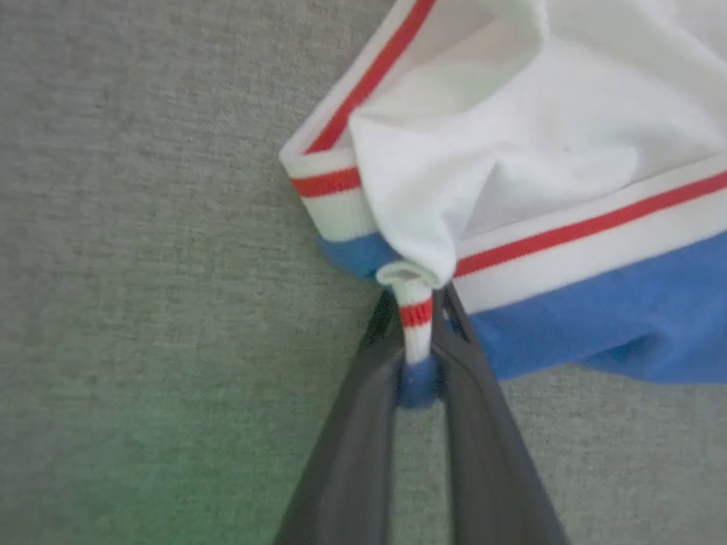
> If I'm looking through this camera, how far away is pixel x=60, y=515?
Depth: 8.6cm.
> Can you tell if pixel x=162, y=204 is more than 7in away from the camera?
No
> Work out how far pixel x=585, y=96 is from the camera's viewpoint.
9.0cm, roughly.
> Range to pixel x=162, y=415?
The depth is 8.7cm.
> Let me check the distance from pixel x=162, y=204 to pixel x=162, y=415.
That's roughly 4.6cm.
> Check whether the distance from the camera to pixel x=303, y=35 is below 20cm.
Yes
